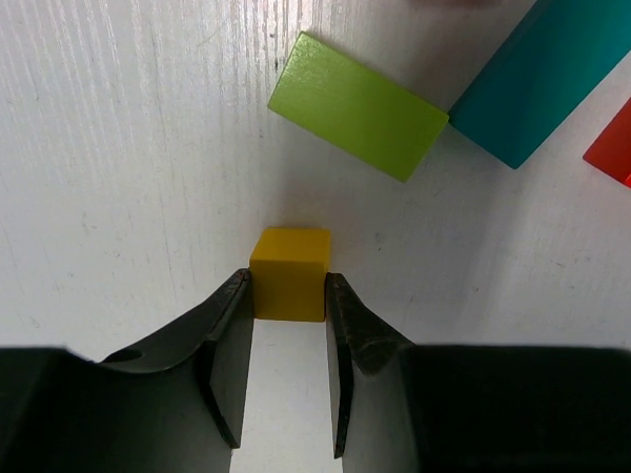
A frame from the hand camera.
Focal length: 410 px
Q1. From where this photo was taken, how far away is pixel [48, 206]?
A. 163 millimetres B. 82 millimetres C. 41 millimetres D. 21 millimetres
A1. A

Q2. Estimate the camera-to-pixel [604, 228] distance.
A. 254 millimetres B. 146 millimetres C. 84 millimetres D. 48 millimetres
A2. B

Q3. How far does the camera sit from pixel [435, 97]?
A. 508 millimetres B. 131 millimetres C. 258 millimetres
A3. B

